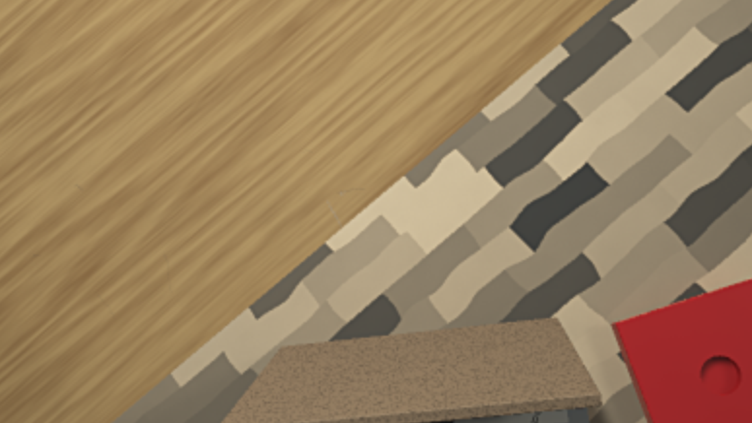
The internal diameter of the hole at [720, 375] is 2 cm.
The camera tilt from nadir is 14 degrees.
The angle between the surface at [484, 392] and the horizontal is 72 degrees.
